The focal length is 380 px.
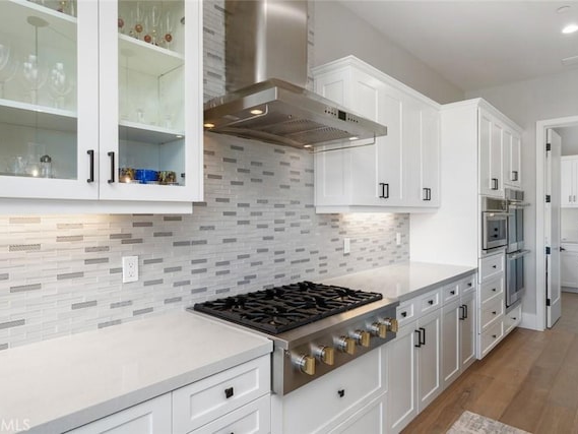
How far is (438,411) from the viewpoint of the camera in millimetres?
2569

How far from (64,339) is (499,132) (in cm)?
392

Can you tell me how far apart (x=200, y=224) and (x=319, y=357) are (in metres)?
0.87

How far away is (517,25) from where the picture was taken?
316 centimetres

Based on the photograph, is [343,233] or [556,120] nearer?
[343,233]

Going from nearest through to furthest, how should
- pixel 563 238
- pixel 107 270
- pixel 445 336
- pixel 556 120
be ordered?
1. pixel 107 270
2. pixel 445 336
3. pixel 556 120
4. pixel 563 238

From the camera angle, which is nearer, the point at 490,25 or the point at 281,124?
the point at 281,124

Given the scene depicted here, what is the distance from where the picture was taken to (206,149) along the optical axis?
195 centimetres

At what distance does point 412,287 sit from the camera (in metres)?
2.42

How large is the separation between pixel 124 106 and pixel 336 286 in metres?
1.60

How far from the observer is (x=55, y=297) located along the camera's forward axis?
1453 millimetres

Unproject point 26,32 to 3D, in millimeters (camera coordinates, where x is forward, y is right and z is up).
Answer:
(1164, -805, 568)

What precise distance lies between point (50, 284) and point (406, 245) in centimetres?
297

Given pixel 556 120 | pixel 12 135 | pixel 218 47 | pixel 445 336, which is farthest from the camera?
pixel 556 120

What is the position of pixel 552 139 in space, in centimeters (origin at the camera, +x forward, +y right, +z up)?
(440, 309, 91)

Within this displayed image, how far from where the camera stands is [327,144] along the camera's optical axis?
7.68ft

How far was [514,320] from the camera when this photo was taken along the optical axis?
4186 mm

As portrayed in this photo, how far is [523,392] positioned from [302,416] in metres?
2.19

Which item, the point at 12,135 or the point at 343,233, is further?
the point at 343,233

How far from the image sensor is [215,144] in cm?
198

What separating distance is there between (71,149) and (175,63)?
22.2 inches

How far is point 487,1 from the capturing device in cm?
279

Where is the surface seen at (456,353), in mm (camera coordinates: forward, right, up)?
(2911, 1298, -1054)
